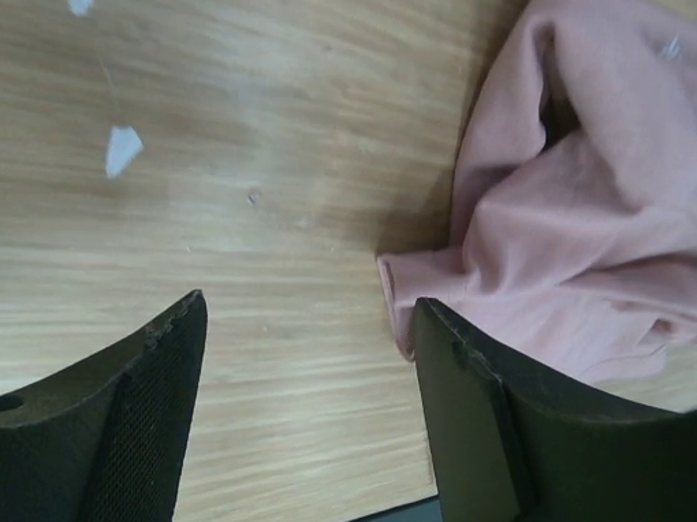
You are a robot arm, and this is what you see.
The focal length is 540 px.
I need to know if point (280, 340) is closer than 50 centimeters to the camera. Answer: yep
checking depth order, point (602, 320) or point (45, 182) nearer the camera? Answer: point (45, 182)
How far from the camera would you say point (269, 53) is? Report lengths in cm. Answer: 15.8 centimeters
